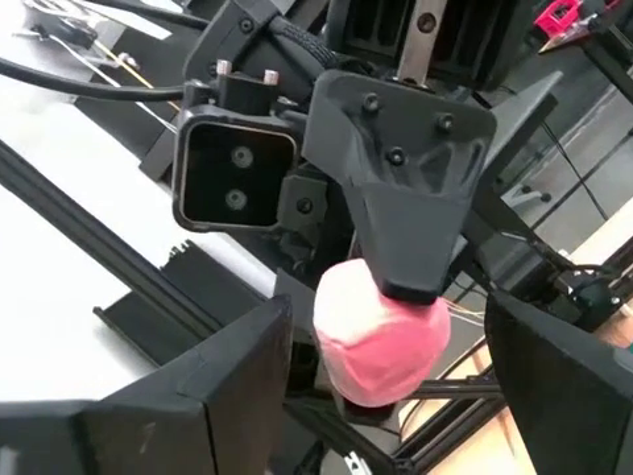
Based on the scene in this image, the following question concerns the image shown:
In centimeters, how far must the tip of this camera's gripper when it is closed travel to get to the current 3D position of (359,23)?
9.6

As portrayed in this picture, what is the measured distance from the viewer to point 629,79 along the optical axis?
214.9 centimetres

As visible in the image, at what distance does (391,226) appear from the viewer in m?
0.104

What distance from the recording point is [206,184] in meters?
0.166

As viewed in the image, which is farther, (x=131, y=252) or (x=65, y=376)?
(x=65, y=376)

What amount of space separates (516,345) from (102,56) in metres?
3.636

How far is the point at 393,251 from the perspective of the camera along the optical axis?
10.1 centimetres

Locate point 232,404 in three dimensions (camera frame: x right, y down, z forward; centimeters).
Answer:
(-1.3, 2.6, 6.9)

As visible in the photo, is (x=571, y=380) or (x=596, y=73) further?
(x=596, y=73)

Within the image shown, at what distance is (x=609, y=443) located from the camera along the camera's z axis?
5.8 cm

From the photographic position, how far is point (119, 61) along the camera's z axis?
323.4 cm

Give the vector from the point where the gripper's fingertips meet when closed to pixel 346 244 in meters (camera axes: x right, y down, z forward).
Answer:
(-0.008, -0.016, 0.056)

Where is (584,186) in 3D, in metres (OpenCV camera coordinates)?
(1.693, -0.321, 2.541)

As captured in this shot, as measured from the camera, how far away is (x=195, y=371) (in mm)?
68

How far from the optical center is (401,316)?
0.096 metres

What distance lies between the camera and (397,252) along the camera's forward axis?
0.100m

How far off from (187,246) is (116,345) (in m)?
0.869

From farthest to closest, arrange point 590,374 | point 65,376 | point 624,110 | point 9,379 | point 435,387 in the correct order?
point 624,110 → point 65,376 → point 9,379 → point 435,387 → point 590,374

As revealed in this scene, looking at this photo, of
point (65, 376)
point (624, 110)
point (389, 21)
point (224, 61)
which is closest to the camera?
point (389, 21)

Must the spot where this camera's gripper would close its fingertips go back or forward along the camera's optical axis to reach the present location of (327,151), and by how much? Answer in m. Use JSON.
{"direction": "forward", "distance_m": 0.021}

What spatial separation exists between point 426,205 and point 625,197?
256.8 cm

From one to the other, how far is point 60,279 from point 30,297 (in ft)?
0.749

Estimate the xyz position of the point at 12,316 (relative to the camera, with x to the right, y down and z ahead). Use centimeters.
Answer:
(-171.9, 44.6, 256.6)

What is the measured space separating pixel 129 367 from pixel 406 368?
304.2cm

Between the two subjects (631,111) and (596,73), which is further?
(596,73)

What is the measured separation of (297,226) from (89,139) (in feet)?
12.601

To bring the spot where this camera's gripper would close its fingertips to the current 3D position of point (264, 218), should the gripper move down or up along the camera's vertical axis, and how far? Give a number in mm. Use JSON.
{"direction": "up", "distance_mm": 26}
